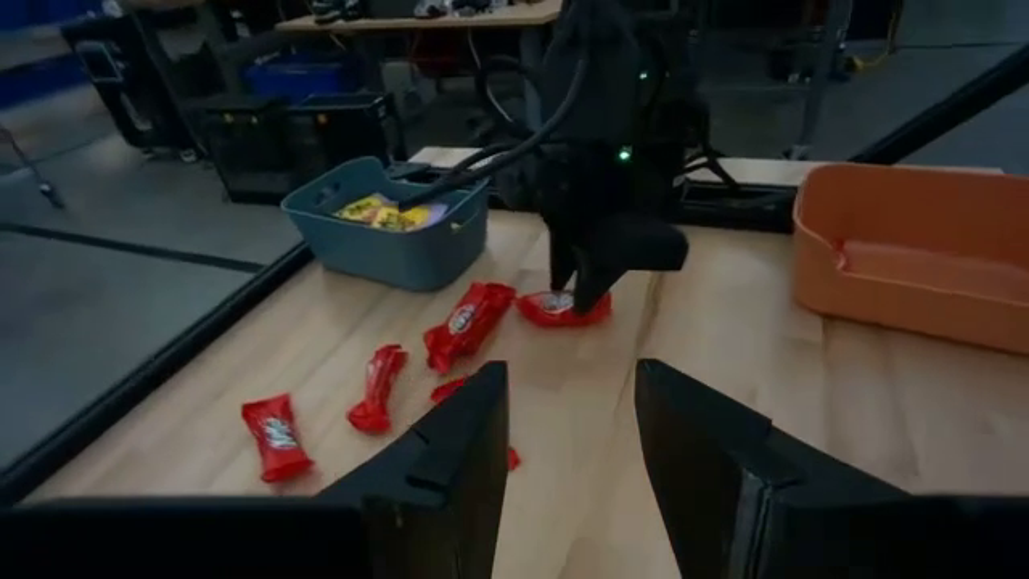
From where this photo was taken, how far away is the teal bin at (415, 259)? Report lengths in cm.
49.2 centimeters

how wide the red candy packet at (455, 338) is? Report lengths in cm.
3.4 centimeters

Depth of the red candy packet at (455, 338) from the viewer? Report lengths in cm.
43.2 centimeters

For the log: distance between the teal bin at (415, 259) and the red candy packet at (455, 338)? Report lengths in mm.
102 millimeters

